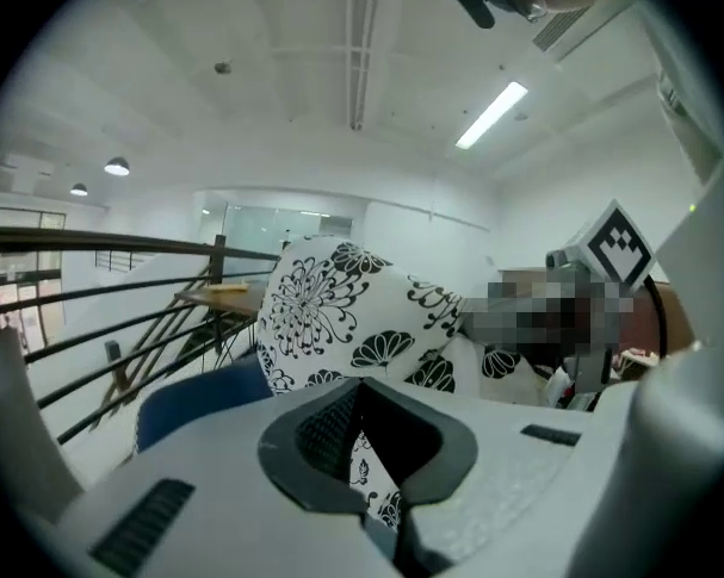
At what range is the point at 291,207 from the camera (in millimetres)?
4615

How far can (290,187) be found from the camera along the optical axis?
2.75 m

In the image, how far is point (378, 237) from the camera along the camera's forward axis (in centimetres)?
304.7

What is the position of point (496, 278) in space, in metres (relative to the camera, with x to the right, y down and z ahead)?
(2.733, -0.223, 3.181)

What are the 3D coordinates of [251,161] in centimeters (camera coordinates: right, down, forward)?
(-204.5, -238.8, 261.4)

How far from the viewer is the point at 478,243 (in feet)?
10.31

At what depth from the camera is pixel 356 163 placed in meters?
2.76

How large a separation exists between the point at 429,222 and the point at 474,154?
5.351 ft

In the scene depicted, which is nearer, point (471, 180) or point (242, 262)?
point (471, 180)

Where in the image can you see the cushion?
[342,321]

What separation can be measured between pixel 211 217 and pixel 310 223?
3217 millimetres

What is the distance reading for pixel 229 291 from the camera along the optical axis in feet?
3.55

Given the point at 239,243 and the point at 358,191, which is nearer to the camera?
the point at 358,191

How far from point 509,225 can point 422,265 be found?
1.93 m

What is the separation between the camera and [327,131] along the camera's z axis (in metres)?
2.62

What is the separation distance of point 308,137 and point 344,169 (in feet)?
3.14

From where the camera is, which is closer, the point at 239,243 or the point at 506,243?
the point at 506,243

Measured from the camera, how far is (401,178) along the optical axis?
2.85 metres
